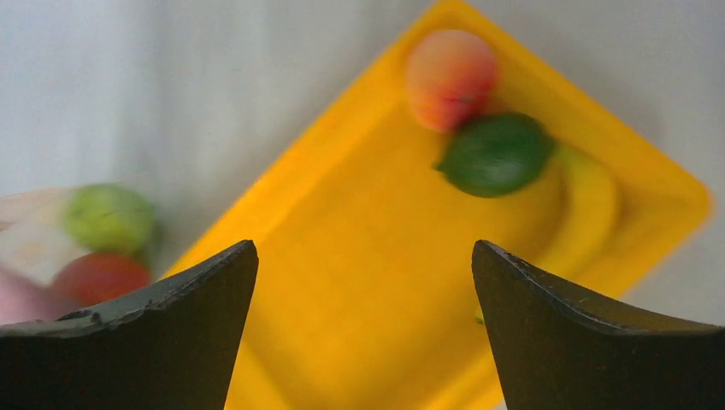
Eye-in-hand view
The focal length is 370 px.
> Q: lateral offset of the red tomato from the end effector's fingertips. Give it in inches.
left 9.3
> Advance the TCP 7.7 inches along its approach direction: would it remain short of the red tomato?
No.
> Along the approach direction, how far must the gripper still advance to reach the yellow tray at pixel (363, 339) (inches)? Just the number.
1.4
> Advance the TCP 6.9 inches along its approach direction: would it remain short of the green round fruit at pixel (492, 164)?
No.
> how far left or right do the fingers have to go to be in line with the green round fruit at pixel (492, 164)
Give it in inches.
right 3.7
